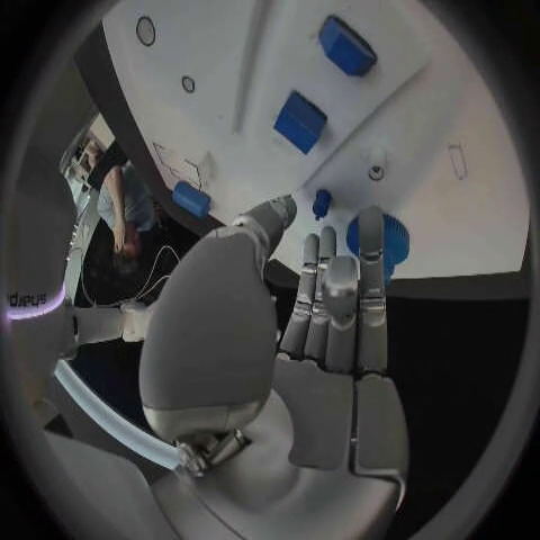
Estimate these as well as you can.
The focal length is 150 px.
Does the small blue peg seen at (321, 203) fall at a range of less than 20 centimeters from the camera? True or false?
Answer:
true
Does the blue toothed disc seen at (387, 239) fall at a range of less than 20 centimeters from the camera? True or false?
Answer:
true
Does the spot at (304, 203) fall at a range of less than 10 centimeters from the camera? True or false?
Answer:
false
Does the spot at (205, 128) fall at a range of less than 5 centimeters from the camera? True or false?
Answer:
false
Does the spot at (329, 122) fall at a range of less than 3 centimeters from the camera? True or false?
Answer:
false
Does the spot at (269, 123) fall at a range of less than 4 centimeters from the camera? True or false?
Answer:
false
